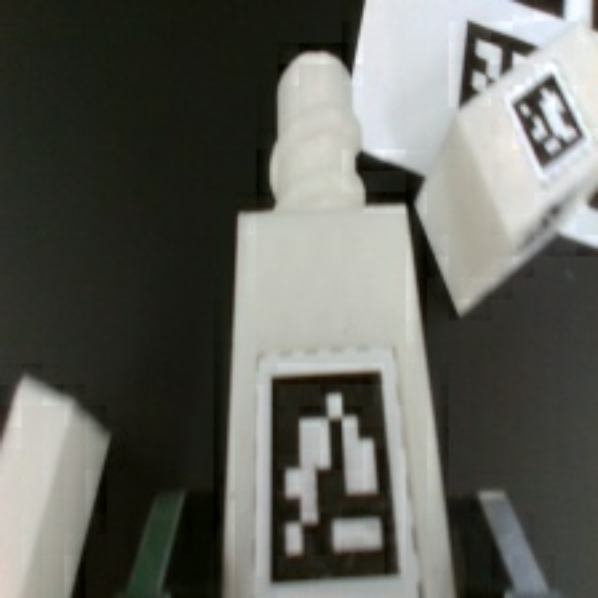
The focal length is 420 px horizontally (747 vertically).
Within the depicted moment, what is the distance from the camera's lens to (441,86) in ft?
0.68

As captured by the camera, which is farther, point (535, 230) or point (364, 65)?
point (364, 65)

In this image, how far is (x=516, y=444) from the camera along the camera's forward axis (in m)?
0.17

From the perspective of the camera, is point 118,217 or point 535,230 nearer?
point 535,230

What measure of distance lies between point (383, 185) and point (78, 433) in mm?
138

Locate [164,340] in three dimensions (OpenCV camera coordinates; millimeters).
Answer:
(-60, 11, 181)

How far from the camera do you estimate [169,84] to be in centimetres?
21.2

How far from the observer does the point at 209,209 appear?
196mm

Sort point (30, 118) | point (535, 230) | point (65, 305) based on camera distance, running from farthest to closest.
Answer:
1. point (30, 118)
2. point (65, 305)
3. point (535, 230)

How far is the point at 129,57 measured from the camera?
217 mm

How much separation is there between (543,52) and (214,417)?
0.514 feet

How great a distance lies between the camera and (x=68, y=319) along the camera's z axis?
184mm

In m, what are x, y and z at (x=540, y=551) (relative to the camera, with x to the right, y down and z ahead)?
(0.091, 0.055, 0.162)

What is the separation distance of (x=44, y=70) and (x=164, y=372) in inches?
4.59

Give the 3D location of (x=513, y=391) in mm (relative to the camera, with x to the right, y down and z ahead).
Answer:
(87, 23, 176)

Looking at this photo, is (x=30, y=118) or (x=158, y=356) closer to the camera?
(x=158, y=356)

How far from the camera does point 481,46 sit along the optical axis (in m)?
0.21

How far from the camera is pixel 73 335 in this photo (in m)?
0.18

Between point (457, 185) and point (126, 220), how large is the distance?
145mm

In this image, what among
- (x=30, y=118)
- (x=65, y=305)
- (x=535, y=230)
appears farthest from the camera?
(x=30, y=118)

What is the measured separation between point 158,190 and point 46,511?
91mm

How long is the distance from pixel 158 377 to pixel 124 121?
7.8 cm

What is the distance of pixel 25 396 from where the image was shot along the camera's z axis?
0.14m
